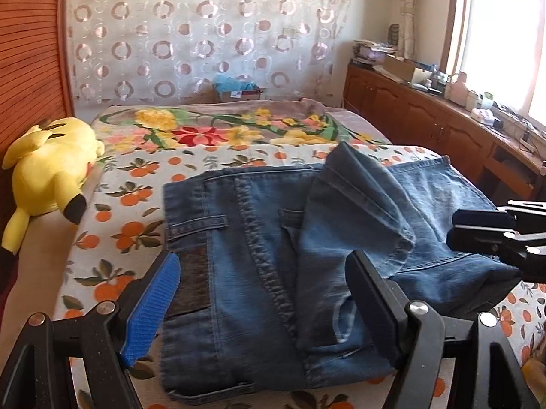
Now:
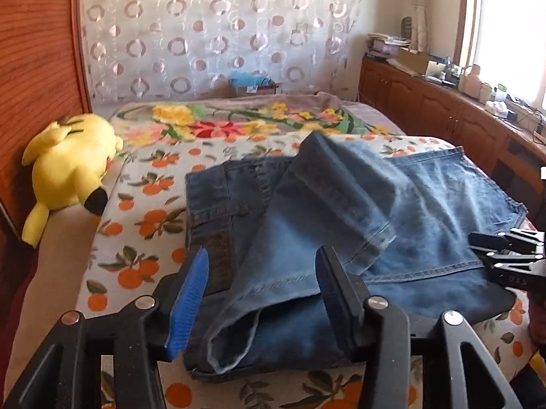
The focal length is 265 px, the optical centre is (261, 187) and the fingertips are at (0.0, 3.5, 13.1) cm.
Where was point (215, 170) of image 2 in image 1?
[194, 182]
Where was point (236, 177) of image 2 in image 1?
[215, 189]
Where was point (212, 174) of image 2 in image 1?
[190, 186]
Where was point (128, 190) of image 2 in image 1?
[105, 200]
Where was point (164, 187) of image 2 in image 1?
[143, 198]
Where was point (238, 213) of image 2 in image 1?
[217, 227]
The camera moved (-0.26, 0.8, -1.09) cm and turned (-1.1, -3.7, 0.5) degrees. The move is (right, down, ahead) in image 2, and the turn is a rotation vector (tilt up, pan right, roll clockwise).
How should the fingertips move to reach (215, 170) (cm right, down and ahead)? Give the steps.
In image 1: (194, 182)
Lens distortion: small
With the camera's turn undone = (194, 182) rotated by (1.1, 3.7, -0.5) degrees = (212, 178)
Parallax in y = 178 - 170 = 8 px, too small to triangulate
Estimated depth ≈ 27.3 cm
Right of the camera = (x - centre x) · depth / focal length = (215 - 261) · 27.3 / 265 = -4.7 cm
Down from the camera = (y - centre y) · depth / focal length = (170 - 187) · 27.3 / 265 = -1.8 cm
Offset = (right, down, depth) - fingertips = (-4.7, -1.8, 27.3) - (0.0, 3.5, 13.1) = (-4.7, -5.3, 14.2) cm
Would closing now pinch that exact spot? no
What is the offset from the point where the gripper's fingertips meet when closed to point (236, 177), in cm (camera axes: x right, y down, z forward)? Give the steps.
In image 1: (215, 189)
Lens distortion: small
With the camera's turn undone = (215, 189) rotated by (1.1, 3.7, -0.5) degrees = (232, 184)
Parallax in y = 184 - 177 = 7 px, too small to triangulate
Estimated depth ≈ 26.7 cm
Right of the camera = (x - centre x) · depth / focal length = (236 - 261) · 26.7 / 265 = -2.5 cm
Down from the camera = (y - centre y) · depth / focal length = (177 - 187) · 26.7 / 265 = -1.0 cm
Offset = (right, down, depth) - fingertips = (-2.5, -1.0, 26.7) - (0.0, 3.5, 13.1) = (-2.5, -4.5, 13.6) cm
Would closing now pinch that exact spot? no
